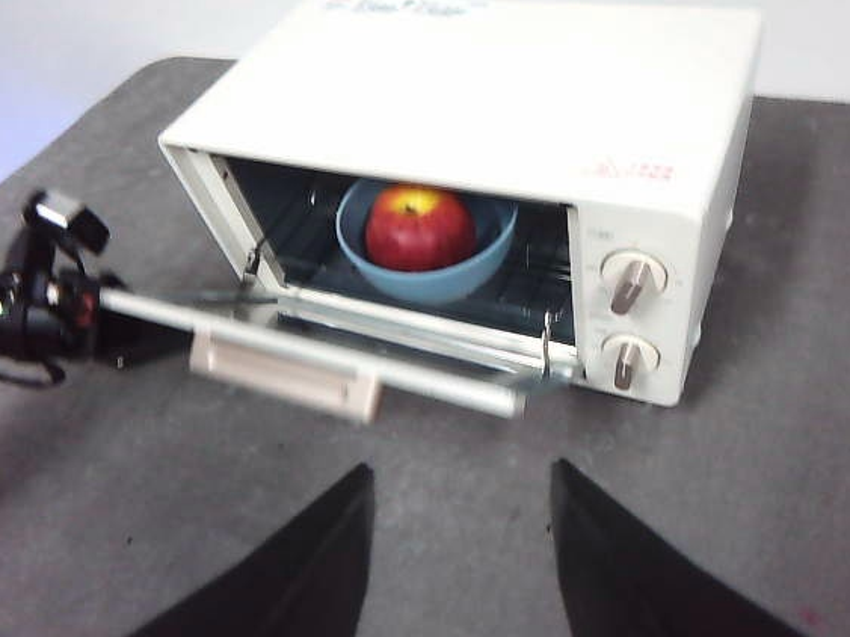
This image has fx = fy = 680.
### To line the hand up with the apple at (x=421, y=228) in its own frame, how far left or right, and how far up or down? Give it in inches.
1.0 in left and 1.3 in down

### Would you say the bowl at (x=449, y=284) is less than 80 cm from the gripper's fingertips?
Yes

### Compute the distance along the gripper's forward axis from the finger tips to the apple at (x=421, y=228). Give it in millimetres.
337 mm

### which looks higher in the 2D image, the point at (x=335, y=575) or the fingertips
The fingertips

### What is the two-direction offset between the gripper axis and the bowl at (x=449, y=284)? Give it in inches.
0.3 in left and 2.8 in down

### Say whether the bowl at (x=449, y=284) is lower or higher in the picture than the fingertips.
Higher

